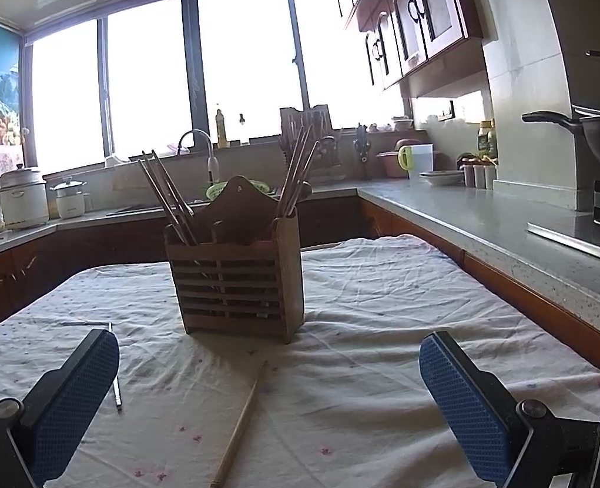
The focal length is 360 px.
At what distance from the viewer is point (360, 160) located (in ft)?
6.832

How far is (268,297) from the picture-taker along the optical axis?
1.314ft

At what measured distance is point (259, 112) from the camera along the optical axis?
230.9cm

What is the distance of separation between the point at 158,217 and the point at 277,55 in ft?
4.736

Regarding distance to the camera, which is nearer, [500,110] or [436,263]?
[436,263]

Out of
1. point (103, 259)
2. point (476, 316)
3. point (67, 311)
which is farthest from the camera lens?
point (103, 259)

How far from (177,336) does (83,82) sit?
257.5cm

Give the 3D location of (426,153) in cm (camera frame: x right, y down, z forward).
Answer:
(60.6, -41.9, 161.0)

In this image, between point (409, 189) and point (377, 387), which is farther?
point (409, 189)

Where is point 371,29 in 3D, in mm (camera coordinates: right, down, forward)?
(459, -1283, 1889)

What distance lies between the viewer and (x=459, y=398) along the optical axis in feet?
0.270

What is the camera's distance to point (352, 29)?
6.581 ft

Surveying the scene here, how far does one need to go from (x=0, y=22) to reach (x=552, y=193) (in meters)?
3.243

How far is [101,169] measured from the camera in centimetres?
208.1

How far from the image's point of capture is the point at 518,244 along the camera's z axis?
0.464 m

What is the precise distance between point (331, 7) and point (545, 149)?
2050mm

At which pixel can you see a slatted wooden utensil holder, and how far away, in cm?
(236, 279), 40.7 cm

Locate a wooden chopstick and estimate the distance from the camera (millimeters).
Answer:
(224, 464), 217 millimeters

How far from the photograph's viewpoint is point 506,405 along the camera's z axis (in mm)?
69
